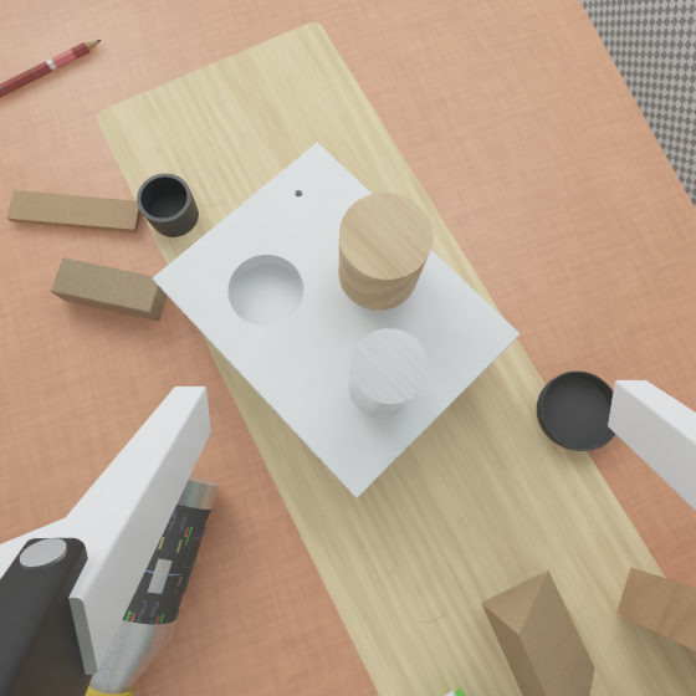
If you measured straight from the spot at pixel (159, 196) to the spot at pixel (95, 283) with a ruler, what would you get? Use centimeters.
8.5 cm
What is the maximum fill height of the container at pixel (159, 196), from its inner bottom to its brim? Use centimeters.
2.2 cm
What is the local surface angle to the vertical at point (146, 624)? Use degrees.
55°
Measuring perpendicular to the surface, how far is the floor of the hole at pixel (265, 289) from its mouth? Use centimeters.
1.6 cm
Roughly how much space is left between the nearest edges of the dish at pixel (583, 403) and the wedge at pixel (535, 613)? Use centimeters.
8.2 cm
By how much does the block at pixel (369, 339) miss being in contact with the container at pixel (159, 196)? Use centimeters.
4.4 cm
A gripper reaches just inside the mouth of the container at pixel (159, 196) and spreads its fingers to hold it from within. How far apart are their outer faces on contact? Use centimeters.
3.3 cm
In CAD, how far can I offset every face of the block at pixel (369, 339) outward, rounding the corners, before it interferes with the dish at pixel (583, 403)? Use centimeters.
4.2 cm
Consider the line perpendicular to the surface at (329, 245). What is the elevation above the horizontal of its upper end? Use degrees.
90°
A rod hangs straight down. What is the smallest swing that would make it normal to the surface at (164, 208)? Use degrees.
0°
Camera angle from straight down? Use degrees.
14°
